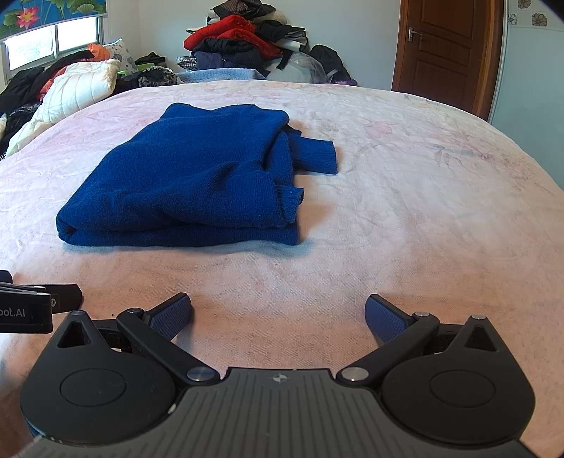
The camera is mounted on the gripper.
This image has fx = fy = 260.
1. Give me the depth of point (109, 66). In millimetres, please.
616 millimetres, roughly.
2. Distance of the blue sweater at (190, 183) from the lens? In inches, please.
I'd estimate 7.1 inches.
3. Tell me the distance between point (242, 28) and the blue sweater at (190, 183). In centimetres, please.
Approximately 176.6 centimetres.
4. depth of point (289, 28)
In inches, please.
I'd say 59.1 inches.
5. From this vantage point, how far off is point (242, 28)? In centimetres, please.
Maybe 132.8 centimetres.
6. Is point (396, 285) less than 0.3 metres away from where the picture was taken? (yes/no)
yes
